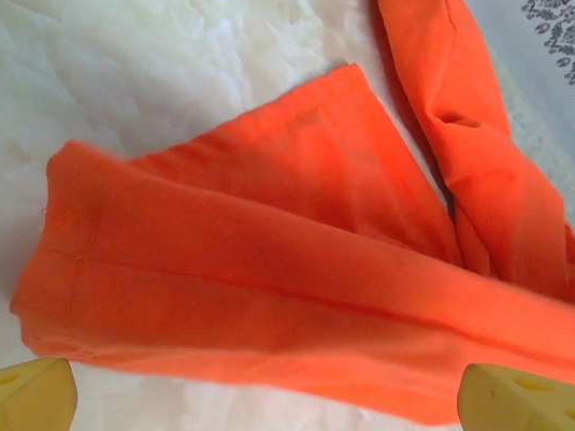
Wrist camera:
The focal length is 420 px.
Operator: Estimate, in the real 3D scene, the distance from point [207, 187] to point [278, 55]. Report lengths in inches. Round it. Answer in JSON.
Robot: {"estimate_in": 5}
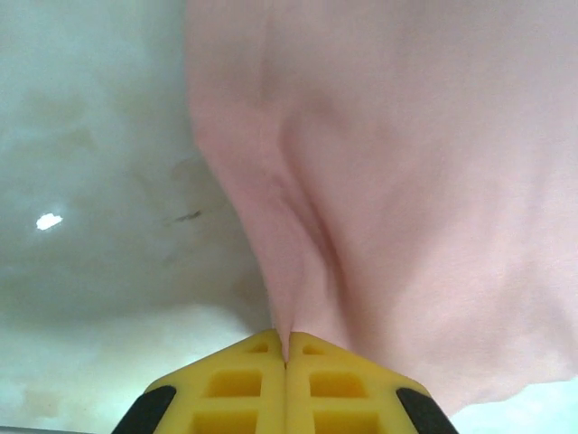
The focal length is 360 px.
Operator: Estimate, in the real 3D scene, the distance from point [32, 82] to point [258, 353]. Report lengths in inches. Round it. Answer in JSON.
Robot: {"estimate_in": 3}
